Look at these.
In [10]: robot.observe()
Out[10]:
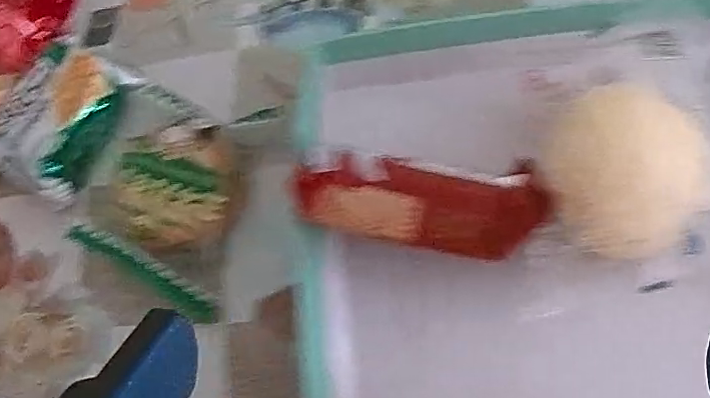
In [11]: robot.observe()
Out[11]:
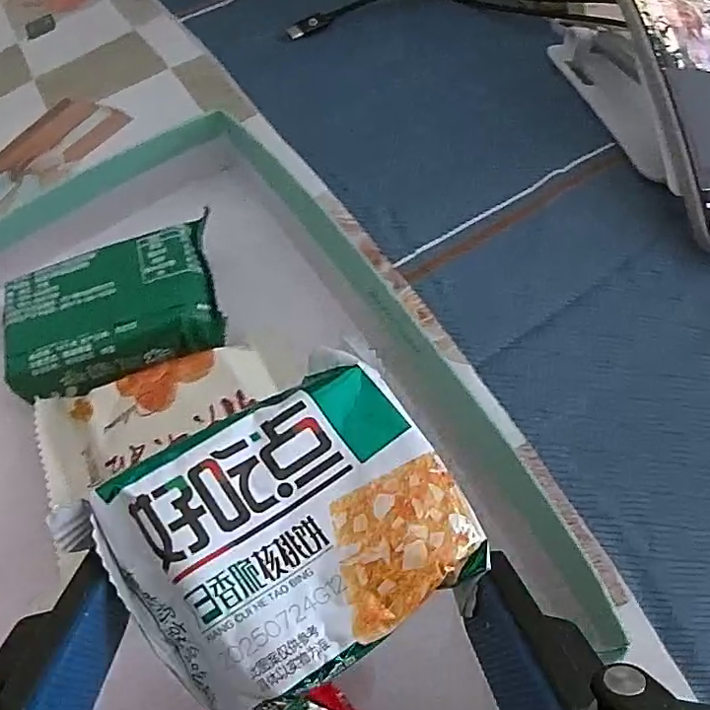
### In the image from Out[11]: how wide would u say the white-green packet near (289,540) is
62 millimeters

